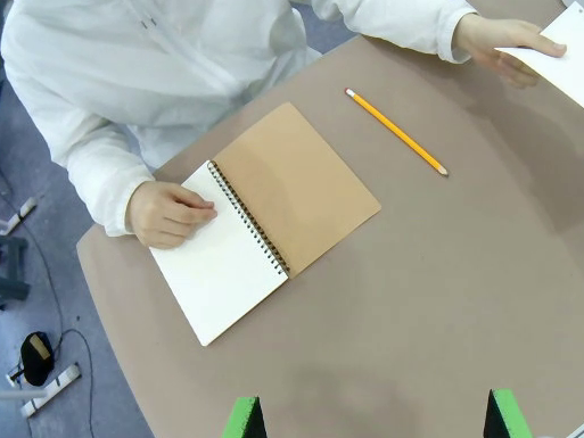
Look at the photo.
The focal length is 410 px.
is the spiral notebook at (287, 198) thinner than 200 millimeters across Nope.
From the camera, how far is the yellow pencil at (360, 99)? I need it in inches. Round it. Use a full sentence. The z-distance from the camera to the yellow pencil at (360, 99) is 20 inches.
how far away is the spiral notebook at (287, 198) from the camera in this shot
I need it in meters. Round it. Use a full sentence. Looking through the camera, the spiral notebook at (287, 198) is about 0.51 meters away.
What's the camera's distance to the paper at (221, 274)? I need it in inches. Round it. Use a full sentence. Along the camera's viewing axis, the paper at (221, 274) is 20 inches out.
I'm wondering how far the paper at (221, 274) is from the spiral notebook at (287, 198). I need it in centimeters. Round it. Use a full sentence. The spiral notebook at (287, 198) and the paper at (221, 274) sit about 13 centimeters from each other.
